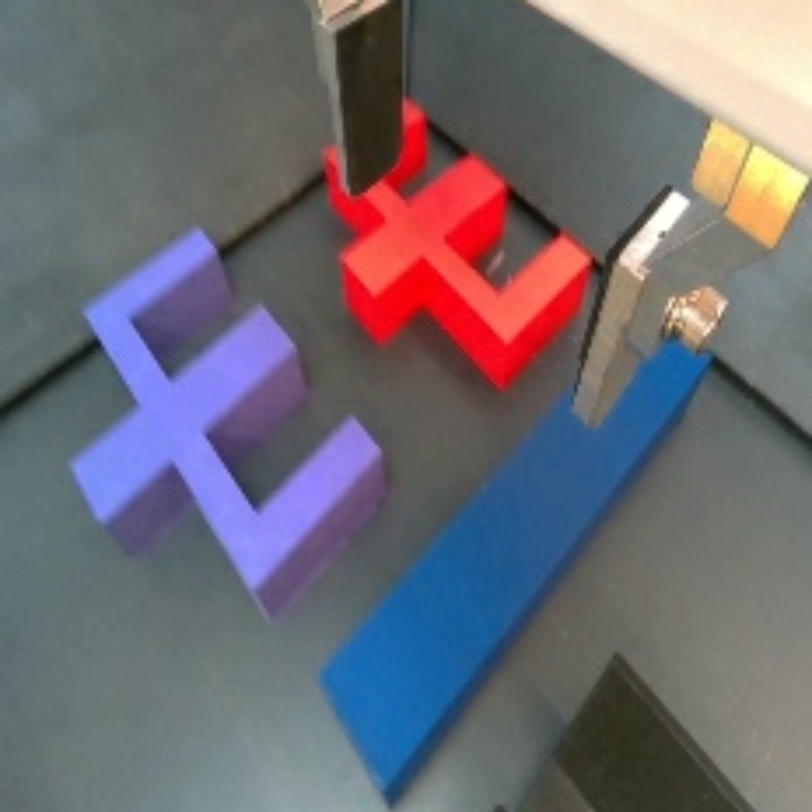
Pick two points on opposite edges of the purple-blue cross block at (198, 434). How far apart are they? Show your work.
Real span ≈ 15.8 cm
Edge pixels: (92, 304), (314, 575)
Span in the image = sqrt((314 - 92)^2 + (575 - 304)^2) = 350 px
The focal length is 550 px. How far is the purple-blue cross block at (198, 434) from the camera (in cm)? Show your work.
Depth = focal length * real span / span in the image = 550 * 15.8 / 350 = 24.8 cm
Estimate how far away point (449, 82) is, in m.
0.38
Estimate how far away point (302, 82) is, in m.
0.35
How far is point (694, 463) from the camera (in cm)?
27.1
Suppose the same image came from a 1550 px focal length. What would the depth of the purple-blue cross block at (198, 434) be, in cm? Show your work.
Depth = focal length * real span / span in the image = 1550 * 15.8 / 350 = 70.0 cm
